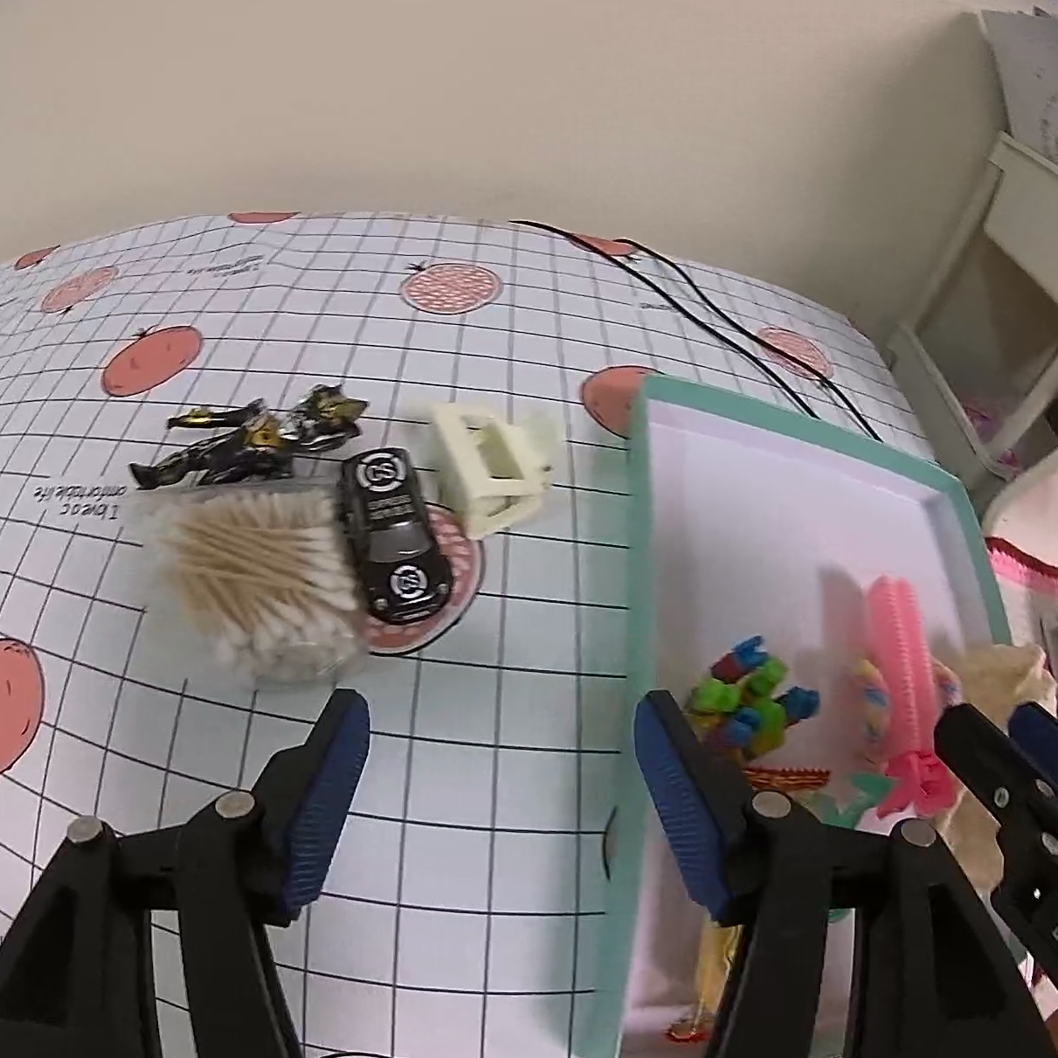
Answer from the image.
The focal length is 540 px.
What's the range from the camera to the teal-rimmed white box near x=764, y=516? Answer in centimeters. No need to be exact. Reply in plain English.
The camera is 24 cm from the teal-rimmed white box near x=764, y=516.

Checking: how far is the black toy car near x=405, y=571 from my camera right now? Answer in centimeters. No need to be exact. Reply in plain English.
It's 18 cm away.

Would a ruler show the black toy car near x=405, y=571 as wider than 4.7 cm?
no

